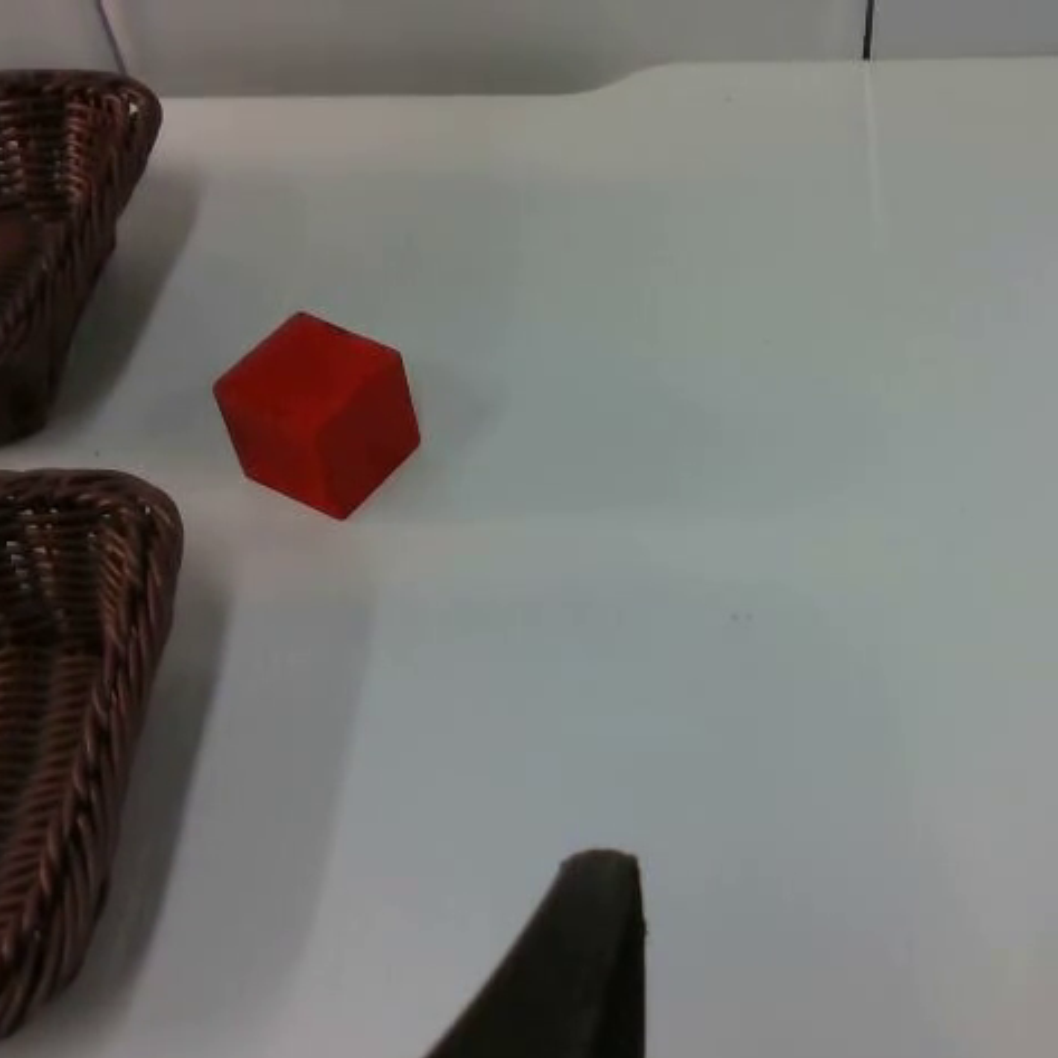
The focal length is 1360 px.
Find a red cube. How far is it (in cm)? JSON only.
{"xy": [316, 412], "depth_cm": 49.4}
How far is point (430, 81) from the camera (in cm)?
74.1
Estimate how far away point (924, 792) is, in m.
0.441
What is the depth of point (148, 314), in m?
0.603
